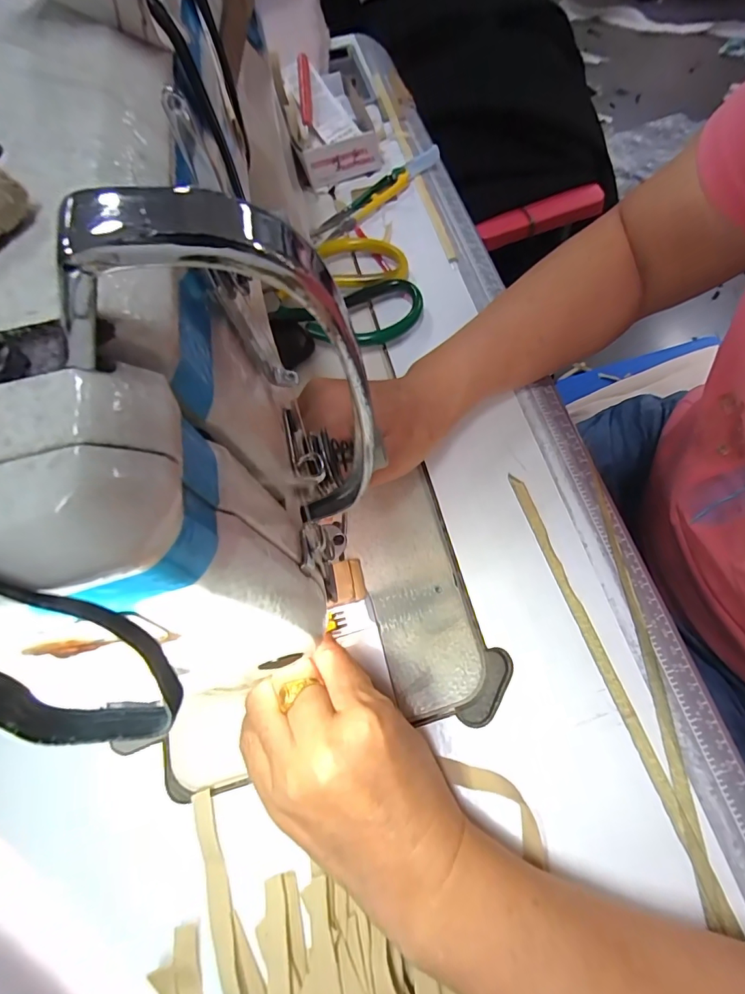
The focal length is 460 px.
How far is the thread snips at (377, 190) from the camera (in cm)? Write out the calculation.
Edges: (314, 241), (438, 151)
True size: about 13.4 cm
Size in pixels = sqrt((438 - 314)^2 + (241 - 151)^2) = 153 px
Distance = focal length * true size / size in pixels = 460 * 13.4 / 153 = 40.3 cm
